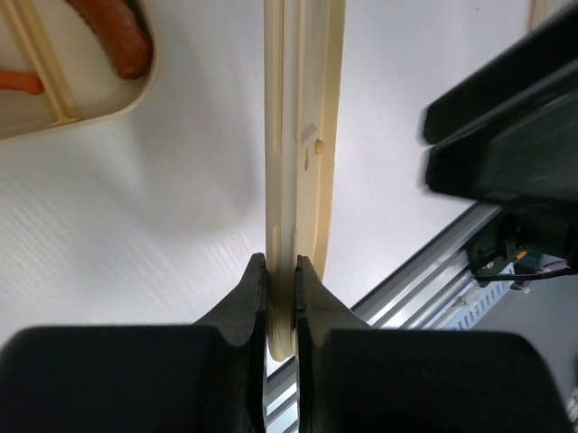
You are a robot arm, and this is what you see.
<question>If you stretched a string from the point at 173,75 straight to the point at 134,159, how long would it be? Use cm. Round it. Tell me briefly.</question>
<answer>The distance of the point at 173,75 from the point at 134,159 is about 6 cm.</answer>
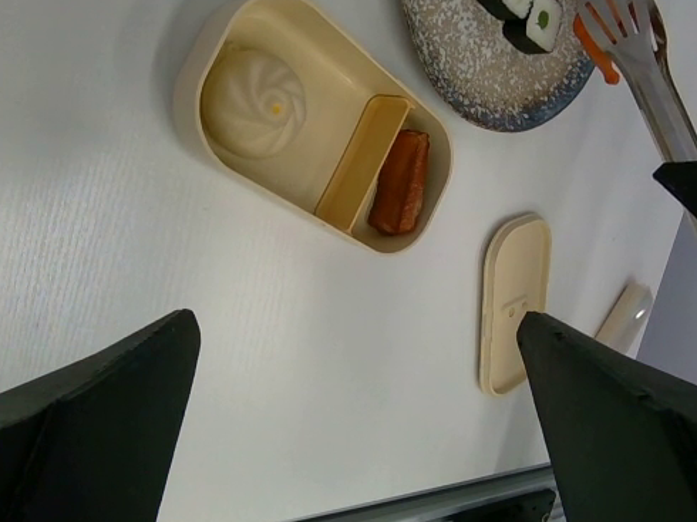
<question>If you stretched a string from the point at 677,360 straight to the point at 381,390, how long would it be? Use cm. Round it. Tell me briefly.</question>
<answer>The distance of the point at 677,360 from the point at 381,390 is about 57 cm.</answer>
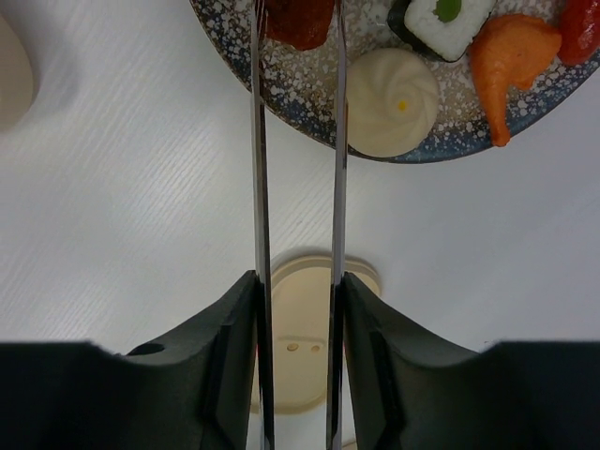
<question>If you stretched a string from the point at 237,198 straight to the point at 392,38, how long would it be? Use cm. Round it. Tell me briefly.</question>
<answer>The distance of the point at 237,198 from the point at 392,38 is about 14 cm.</answer>
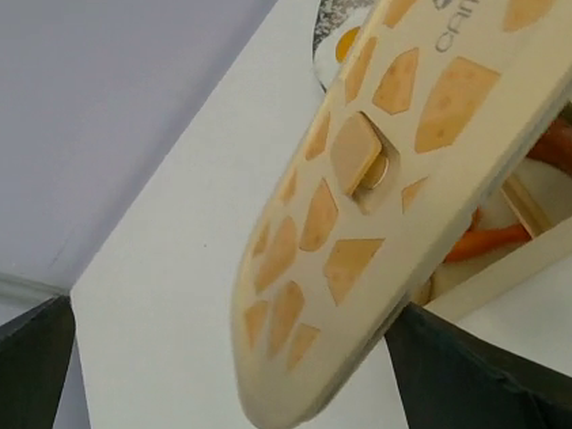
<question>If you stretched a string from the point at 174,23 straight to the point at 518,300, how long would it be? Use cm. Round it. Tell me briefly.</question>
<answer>The distance of the point at 174,23 from the point at 518,300 is about 47 cm.</answer>
